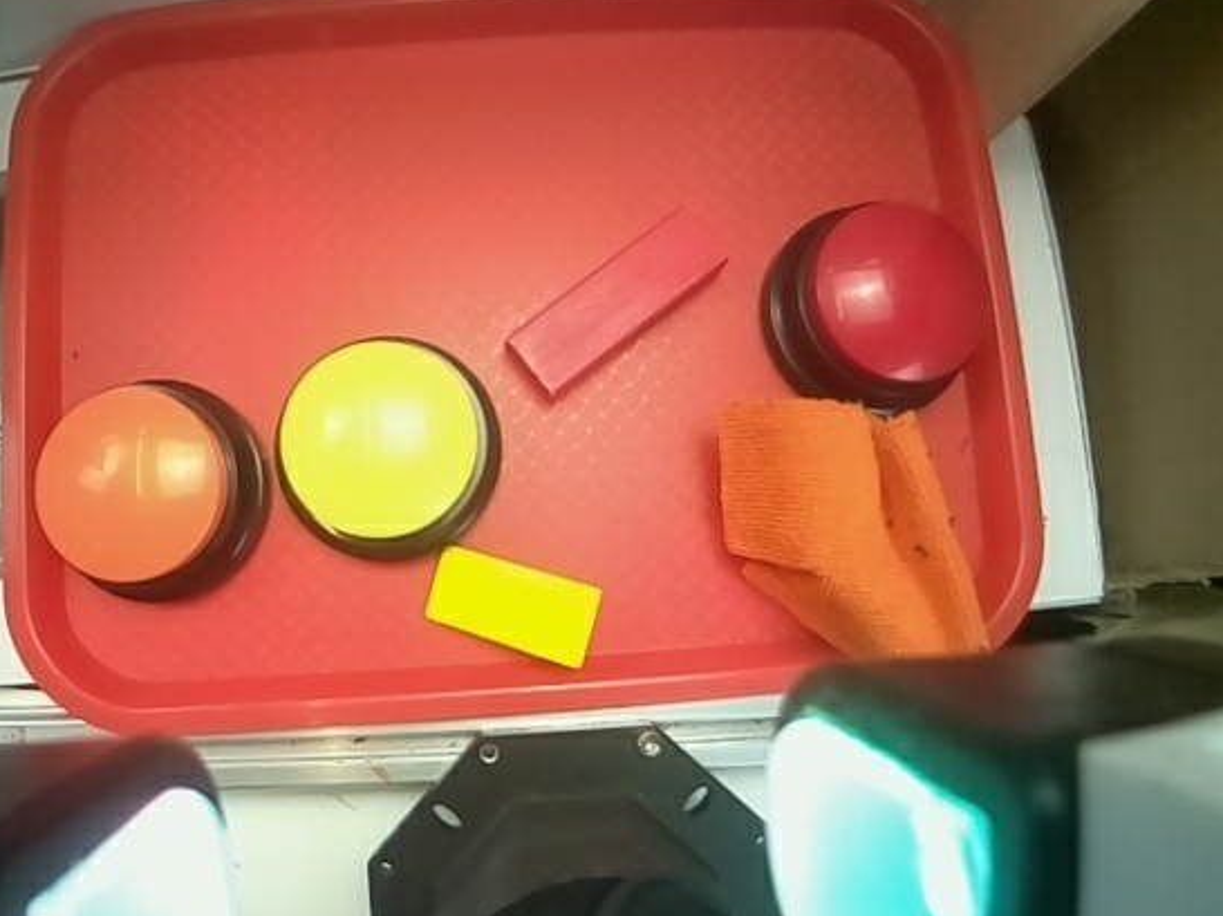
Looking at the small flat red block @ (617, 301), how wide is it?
roughly 3.1 cm
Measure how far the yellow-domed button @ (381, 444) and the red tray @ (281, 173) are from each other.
roughly 13.6 cm
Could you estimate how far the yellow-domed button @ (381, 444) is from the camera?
roughly 28.0 cm
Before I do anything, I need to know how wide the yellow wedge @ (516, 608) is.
roughly 3.3 cm
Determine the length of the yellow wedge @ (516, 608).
roughly 6.7 cm
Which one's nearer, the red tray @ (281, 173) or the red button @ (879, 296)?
the red button
